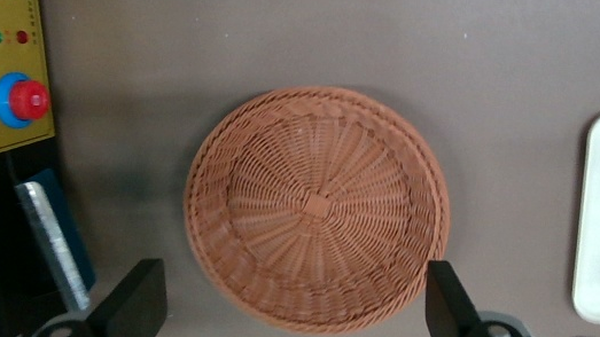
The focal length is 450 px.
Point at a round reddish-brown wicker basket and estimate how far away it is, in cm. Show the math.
Pixel: (318, 201)
Edge pixels: (185, 210), (449, 210)
Apparent size = 449 - 185 = 264 px
Actual size ≈ 28.9 cm
Distance from the camera = focal length × actual size / apparent size = 450 × 28.9 / 264 = 49.3 cm
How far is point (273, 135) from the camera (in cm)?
51.2
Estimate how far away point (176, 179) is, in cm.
54.7
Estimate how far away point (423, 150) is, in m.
0.46
